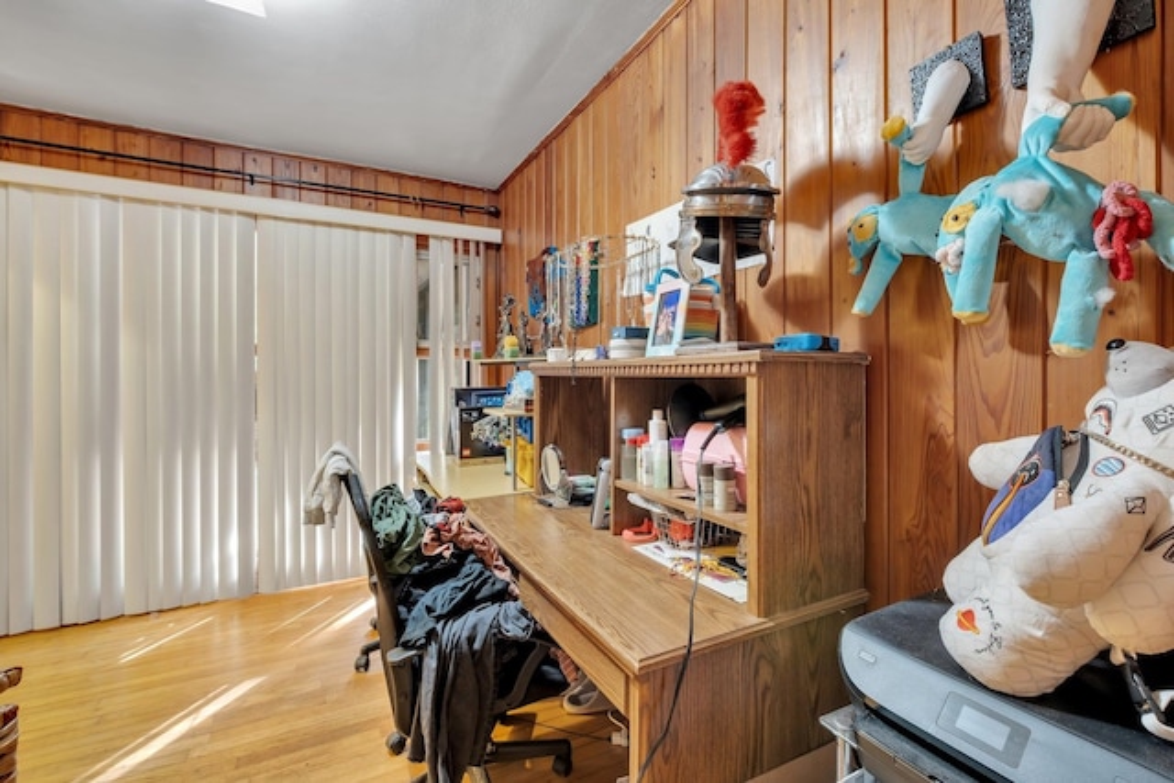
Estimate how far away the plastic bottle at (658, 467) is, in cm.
126.3
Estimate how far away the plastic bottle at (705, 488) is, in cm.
111.2
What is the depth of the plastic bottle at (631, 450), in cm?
139.6
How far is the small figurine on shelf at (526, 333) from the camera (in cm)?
286.3
